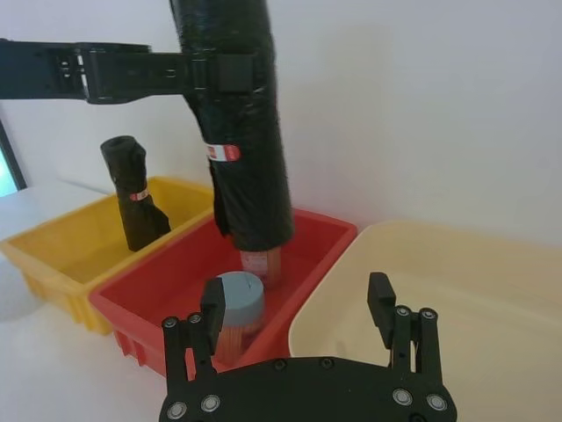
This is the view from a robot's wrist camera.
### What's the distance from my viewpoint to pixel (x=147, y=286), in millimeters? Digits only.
372

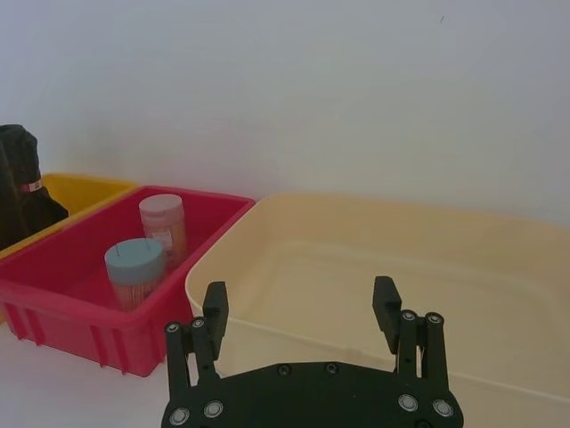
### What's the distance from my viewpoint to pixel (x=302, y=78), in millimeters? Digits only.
410

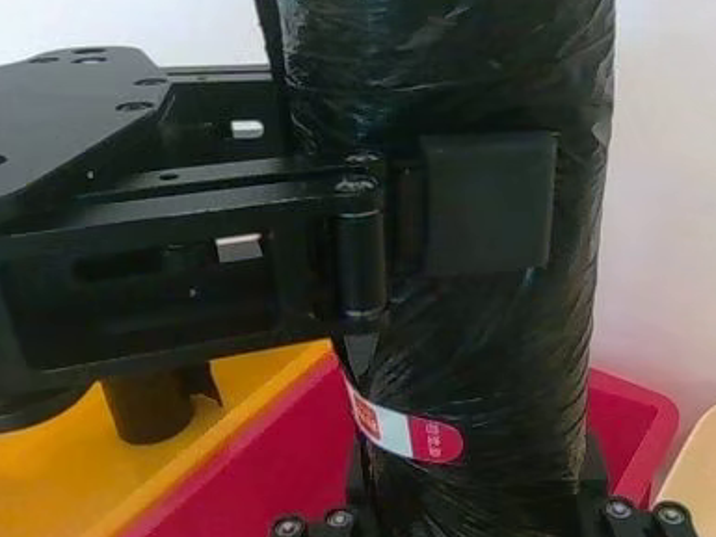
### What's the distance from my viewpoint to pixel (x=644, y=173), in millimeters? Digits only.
330

